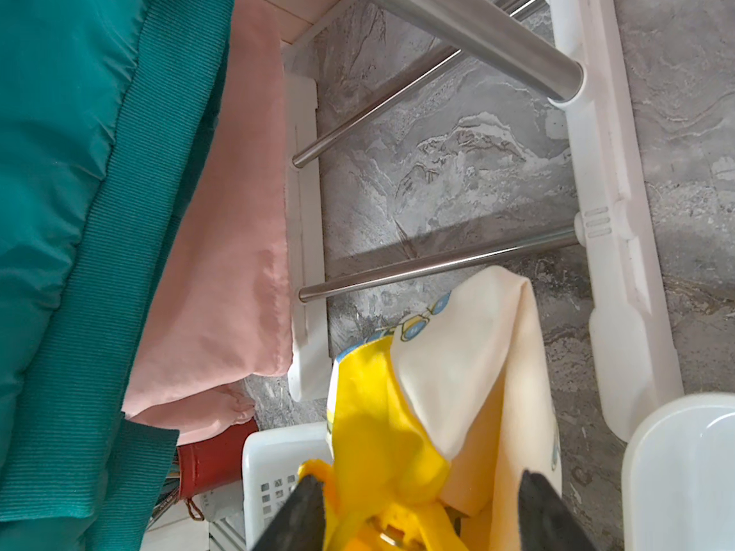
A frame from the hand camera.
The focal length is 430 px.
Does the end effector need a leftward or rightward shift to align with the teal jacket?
left

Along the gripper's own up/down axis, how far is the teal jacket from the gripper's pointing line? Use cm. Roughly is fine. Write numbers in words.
up ten centimetres

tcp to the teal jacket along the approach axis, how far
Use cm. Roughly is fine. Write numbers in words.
seventeen centimetres

